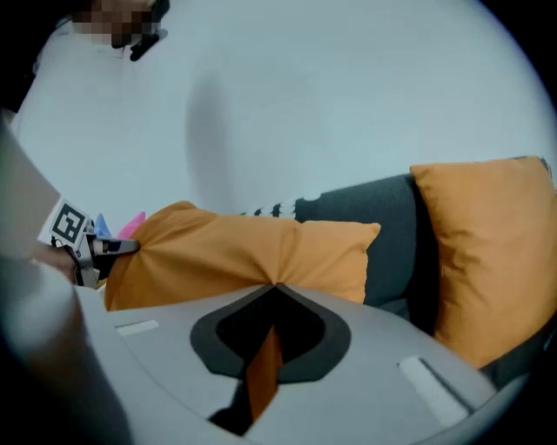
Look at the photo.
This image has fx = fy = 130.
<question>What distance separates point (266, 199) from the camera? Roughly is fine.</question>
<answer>About 41 cm from the camera.</answer>
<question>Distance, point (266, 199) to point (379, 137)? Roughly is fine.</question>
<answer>About 35 cm, straight-line.</answer>
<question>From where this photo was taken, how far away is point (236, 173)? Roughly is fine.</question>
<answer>Point (236, 173) sits about 41 cm away.</answer>
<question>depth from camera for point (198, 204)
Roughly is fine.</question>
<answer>About 54 cm.</answer>
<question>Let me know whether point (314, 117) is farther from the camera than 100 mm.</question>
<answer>Yep.</answer>
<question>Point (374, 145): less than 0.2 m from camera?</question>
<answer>Nope.</answer>
